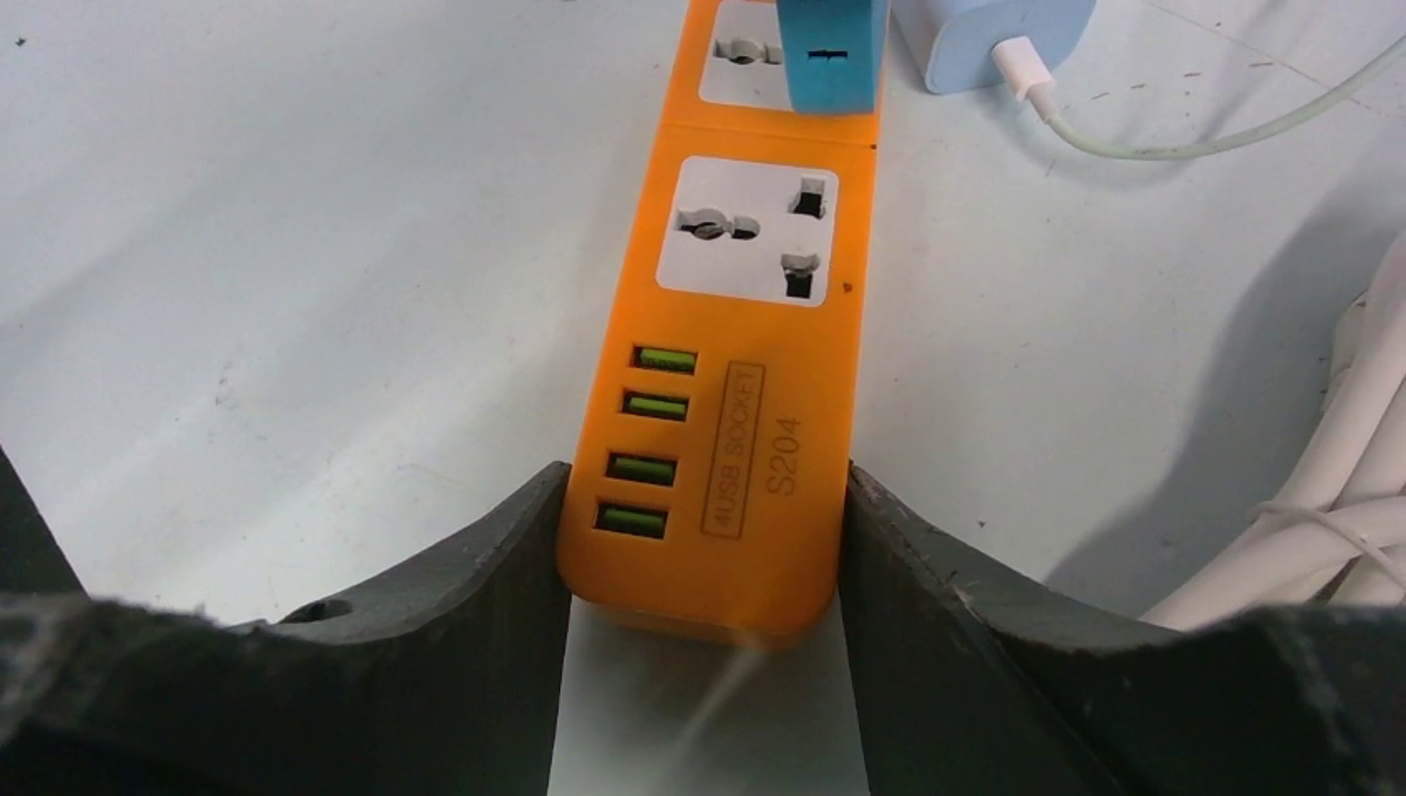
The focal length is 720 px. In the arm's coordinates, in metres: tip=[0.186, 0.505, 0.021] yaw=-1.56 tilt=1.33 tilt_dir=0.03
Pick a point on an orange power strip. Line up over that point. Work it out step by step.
Orange power strip: at (730, 365)
Going straight down, the gripper lands at: (706, 482)
Offset right in the picture ≈ 0.007 m
Offset up in the picture ≈ 0.013 m
Picture right, in the arm's axes = (cos(yaw), sin(yaw)) = (cos(-1.56), sin(-1.56)) = (0.011, -1.000)
Picture up, in the arm's axes = (-sin(yaw), cos(yaw)) = (1.000, 0.011)
Move = offset right * picture right + offset up * picture up = 0.007 * (0.011, -1.000) + 0.013 * (1.000, 0.011) = (0.013, -0.007) m
Goal = tip + move = (0.186, 0.505) + (0.013, -0.007) = (0.199, 0.498) m
Distance to move = sqrt(0.013^2 + (-0.007)^2) = 0.015 m
Lined up before moving (within 0.02 m)? 0.015 < 0.02, so yes
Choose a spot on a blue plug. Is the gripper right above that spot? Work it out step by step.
Blue plug: at (834, 50)
Going straight down, the gripper lands at: (706, 482)
Offset right in the picture ≈ 0.029 m
Offset up in the picture ≈ 0.069 m
Picture right, in the arm's axes = (cos(yaw), sin(yaw)) = (cos(-1.56), sin(-1.56)) = (0.011, -1.000)
Picture up, in the arm's axes = (-sin(yaw), cos(yaw)) = (1.000, 0.011)
Move = offset right * picture right + offset up * picture up = 0.029 * (0.011, -1.000) + 0.069 * (1.000, 0.011) = (0.069, -0.028) m
Goal = tip + move = (0.186, 0.505) + (0.069, -0.028) = (0.255, 0.477) m
Distance to move = sqrt(0.069^2 + (-0.028)^2) = 0.074 m
Lined up (within 0.02 m)? 0.074 >= 0.02, so no
